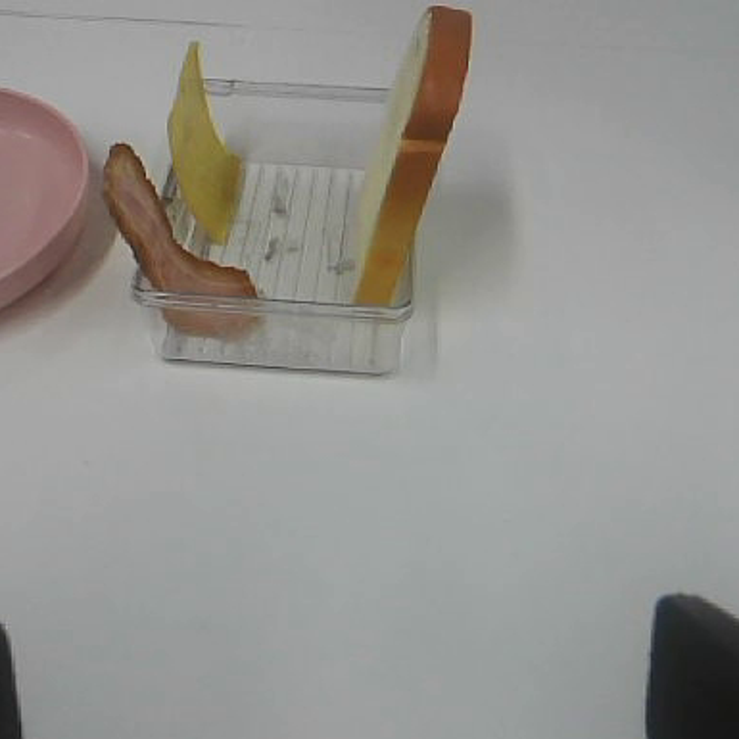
How far in front of the end effector tip, along its axis, is the white bread slice located at x=427, y=91?
[A] 34.0 cm
[B] 55.0 cm
-> A
What lateral offset do the fingertips have to make up to be aligned with the white bread slice located at x=427, y=91?
[A] left: 5.4 cm
[B] right: 5.4 cm
-> B
